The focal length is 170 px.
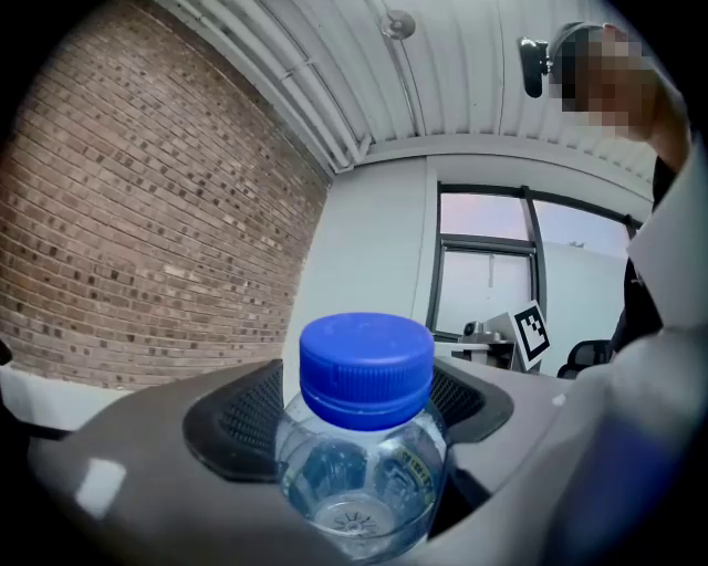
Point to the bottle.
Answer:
[364,465]

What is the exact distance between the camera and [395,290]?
1184 mm

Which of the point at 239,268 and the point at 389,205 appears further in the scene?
the point at 389,205

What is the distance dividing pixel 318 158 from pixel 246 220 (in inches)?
43.24

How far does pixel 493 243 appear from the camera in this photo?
1152 millimetres

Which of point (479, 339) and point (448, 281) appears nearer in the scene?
point (479, 339)

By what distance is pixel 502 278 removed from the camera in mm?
1110

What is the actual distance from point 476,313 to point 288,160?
6.647 ft

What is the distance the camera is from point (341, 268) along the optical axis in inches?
56.18

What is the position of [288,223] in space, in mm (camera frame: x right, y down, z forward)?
(-551, -493, 1347)

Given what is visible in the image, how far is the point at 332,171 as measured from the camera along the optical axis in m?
1.76

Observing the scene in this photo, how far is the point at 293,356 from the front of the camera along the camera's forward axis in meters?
1.37

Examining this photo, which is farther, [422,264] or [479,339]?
[422,264]

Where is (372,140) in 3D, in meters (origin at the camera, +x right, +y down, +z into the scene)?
(0.229, -1.591, 1.559)

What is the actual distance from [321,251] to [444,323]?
126.2cm

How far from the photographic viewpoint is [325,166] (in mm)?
1647

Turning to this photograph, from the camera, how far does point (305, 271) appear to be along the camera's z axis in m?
1.58

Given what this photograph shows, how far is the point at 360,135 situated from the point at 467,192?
4.331 feet
